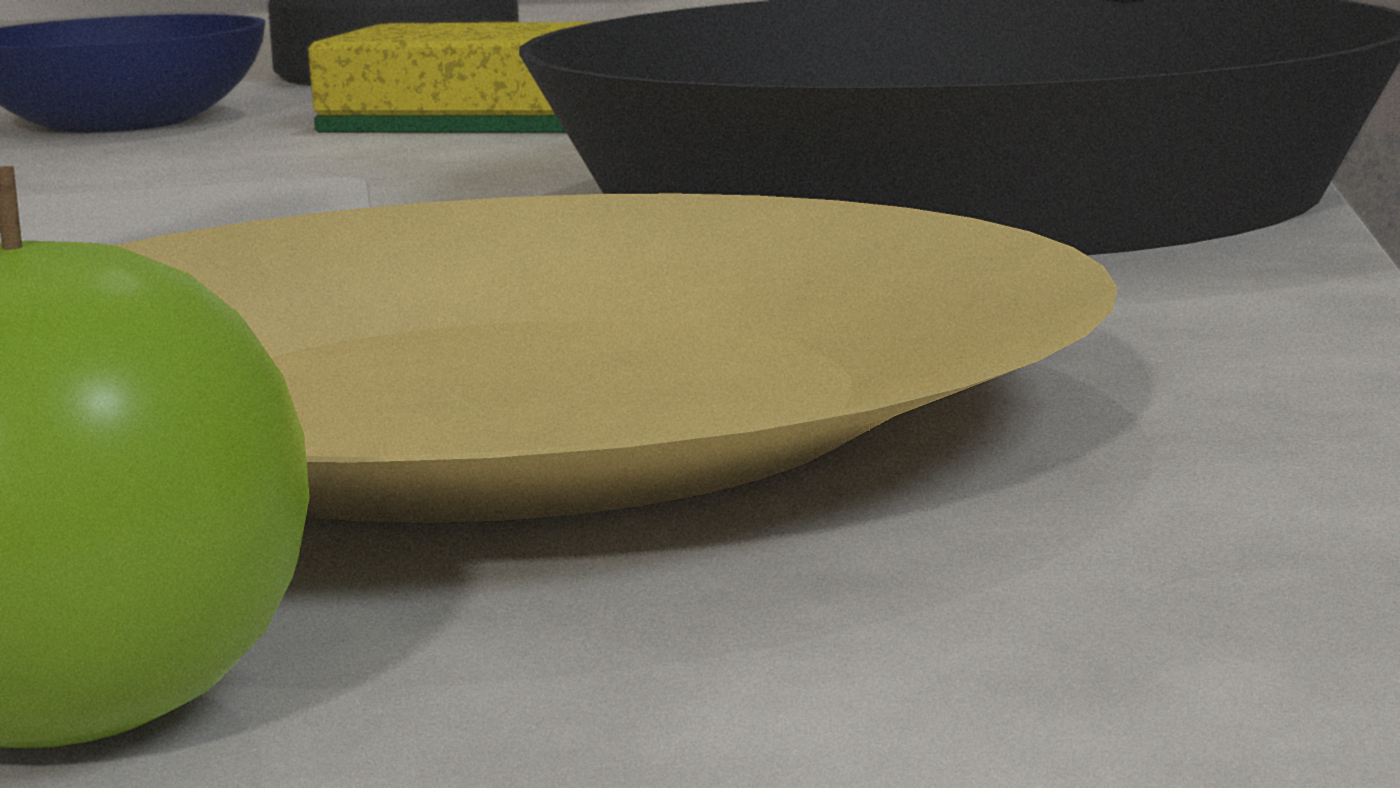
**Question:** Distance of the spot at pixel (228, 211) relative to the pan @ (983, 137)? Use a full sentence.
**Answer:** From the pan @ (983, 137) to the spot at pixel (228, 211) it is 236 millimetres.

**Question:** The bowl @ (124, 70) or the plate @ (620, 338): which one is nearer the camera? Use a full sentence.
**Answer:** Of the two, the bowl @ (124, 70) and the plate @ (620, 338), the one nearest the camera is the plate.

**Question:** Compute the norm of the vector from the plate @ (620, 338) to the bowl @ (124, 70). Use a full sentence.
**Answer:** As the crow flies, the plate @ (620, 338) to the bowl @ (124, 70) is 403 millimetres.

